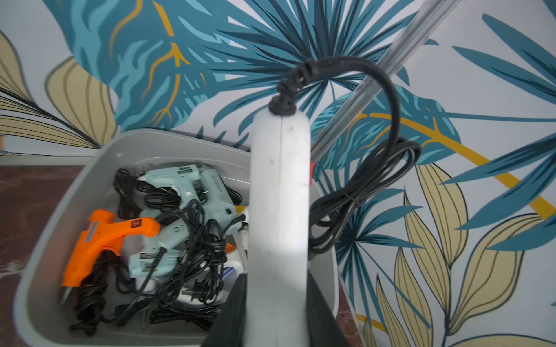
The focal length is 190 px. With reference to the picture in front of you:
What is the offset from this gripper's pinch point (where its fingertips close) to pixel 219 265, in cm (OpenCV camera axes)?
(-9.2, 10.1, 24.0)

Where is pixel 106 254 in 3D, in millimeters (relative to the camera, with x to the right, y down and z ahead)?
(-269, 125, 314)

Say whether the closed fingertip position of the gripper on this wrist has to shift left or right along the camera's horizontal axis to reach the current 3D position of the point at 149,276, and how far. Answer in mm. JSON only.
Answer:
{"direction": "left", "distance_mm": 179}

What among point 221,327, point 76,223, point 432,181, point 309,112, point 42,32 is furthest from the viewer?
point 309,112

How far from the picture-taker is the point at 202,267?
1.022 ft

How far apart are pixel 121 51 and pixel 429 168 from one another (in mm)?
547

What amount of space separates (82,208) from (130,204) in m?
0.071

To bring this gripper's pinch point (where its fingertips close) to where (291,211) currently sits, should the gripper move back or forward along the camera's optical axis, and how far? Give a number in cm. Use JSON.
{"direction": "back", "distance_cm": 2.1}

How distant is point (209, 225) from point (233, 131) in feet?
0.759

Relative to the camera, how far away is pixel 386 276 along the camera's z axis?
0.441m

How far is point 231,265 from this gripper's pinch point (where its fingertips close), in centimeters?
30.9

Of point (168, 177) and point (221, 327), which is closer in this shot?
point (221, 327)

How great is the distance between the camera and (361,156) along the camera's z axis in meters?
0.499

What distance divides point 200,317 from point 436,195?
0.452 metres

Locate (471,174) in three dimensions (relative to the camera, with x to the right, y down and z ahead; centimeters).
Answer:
(31.9, 0.6, 31.4)

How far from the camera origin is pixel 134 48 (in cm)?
29.0

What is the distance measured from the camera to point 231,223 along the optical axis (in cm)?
36.3

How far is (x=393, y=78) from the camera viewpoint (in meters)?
0.428

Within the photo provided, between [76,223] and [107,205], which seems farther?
[107,205]

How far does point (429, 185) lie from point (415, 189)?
0.079 ft

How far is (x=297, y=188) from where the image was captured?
75 mm

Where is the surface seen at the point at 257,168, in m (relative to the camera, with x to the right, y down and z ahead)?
(-0.006, -0.001, 0.075)

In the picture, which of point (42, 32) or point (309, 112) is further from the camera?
point (309, 112)

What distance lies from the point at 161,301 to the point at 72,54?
355mm

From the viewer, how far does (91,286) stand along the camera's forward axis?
0.278m

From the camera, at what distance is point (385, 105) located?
443 millimetres

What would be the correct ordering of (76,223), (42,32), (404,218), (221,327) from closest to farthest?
(221,327)
(42,32)
(76,223)
(404,218)
